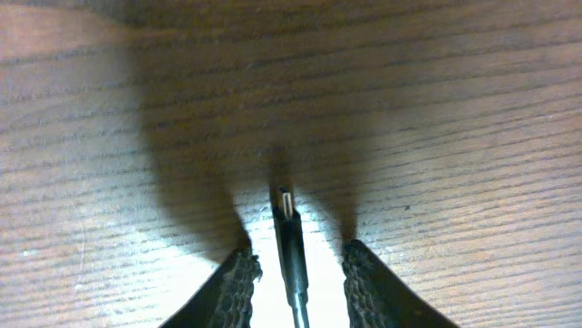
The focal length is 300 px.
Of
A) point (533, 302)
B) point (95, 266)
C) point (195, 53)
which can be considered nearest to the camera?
point (195, 53)

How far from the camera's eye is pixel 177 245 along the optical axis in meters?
0.092

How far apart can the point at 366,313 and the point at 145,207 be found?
0.220 ft

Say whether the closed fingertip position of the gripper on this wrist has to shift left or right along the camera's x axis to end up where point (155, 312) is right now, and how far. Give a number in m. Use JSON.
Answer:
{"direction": "left", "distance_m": 0.046}

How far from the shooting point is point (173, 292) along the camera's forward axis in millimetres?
99

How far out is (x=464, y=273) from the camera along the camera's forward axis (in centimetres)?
10.9

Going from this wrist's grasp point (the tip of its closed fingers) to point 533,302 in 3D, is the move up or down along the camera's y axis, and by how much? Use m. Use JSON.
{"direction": "down", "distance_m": 0.022}

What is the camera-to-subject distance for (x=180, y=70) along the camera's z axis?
72 millimetres

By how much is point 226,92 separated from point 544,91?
89mm

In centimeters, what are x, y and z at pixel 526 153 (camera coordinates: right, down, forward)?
(7.4, -0.3, 9.1)

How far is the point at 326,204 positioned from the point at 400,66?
4.4cm

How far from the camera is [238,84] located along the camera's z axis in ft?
0.245

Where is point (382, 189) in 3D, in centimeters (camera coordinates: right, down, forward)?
(2.9, 0.8, 9.1)

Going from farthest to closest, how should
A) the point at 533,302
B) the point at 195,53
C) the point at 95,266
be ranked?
1. the point at 533,302
2. the point at 95,266
3. the point at 195,53

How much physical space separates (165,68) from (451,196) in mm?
92

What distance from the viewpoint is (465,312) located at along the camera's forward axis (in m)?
0.117

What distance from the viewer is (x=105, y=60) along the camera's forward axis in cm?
6.9

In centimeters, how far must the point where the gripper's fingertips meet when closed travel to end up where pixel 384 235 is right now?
3.4

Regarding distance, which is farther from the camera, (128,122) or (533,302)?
(533,302)

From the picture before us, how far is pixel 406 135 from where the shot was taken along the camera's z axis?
0.085 meters

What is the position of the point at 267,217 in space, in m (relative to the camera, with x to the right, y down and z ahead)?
(-0.006, 0.017, 0.091)

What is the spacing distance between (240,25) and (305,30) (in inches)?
0.61

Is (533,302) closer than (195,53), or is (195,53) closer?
(195,53)

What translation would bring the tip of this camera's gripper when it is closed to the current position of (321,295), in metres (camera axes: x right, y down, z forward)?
(0.012, 0.013, 0.011)

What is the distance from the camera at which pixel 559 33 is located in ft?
0.254

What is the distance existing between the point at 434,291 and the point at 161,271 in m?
0.098

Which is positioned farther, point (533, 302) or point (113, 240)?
point (533, 302)
